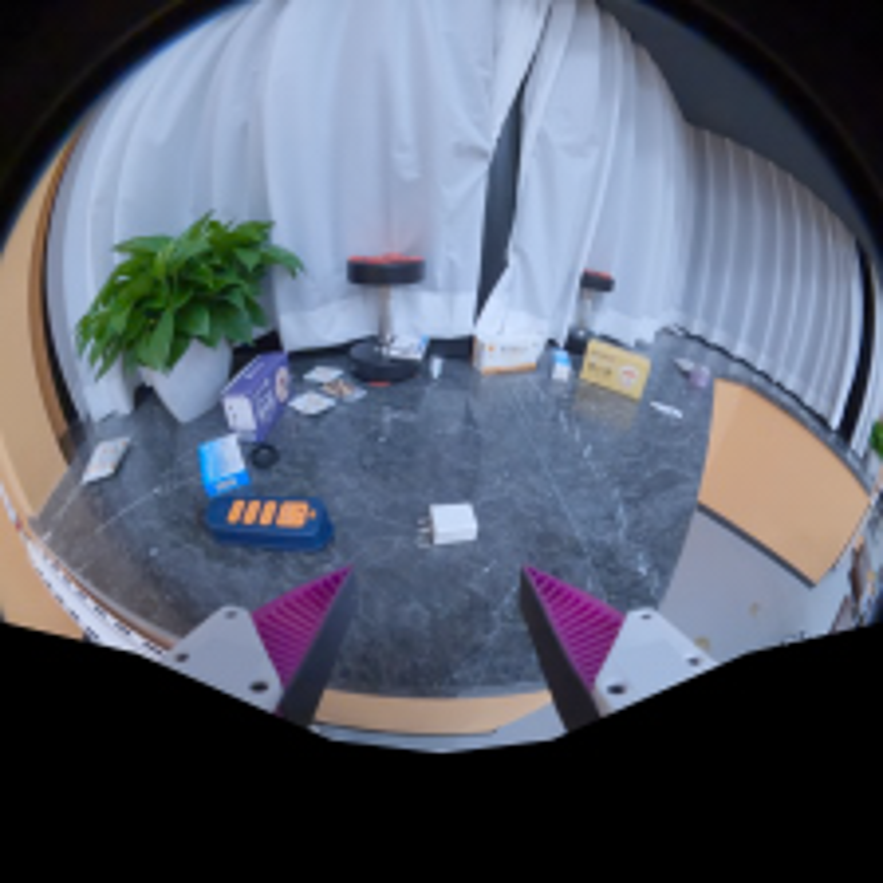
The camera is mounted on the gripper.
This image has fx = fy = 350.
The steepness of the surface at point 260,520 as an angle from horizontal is 4 deg.
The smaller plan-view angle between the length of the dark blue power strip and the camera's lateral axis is 7 deg.
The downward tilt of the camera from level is 36 deg.
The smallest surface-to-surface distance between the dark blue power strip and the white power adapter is 12 cm.
